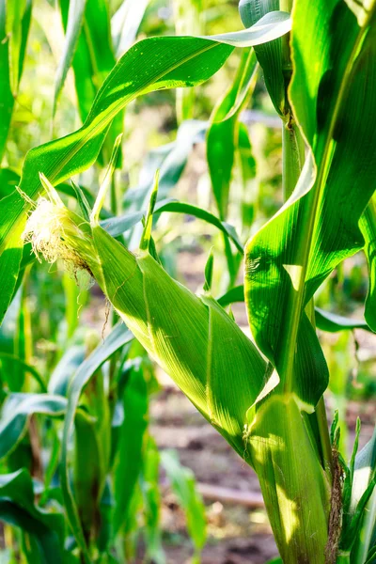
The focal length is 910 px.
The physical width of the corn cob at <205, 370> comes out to 5.2 cm.
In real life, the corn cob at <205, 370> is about 29.0 cm long.
